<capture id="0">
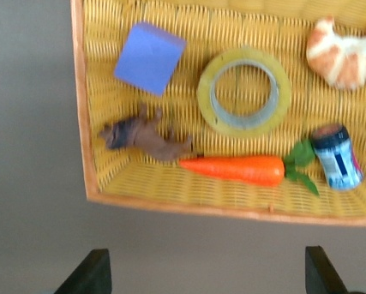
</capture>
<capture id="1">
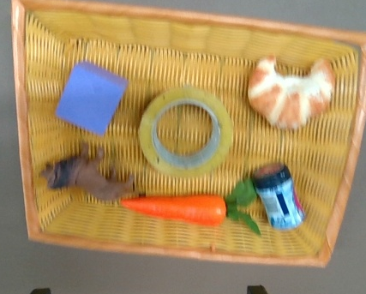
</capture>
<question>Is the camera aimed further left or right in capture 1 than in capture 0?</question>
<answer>right</answer>
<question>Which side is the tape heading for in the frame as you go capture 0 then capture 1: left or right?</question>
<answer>left</answer>
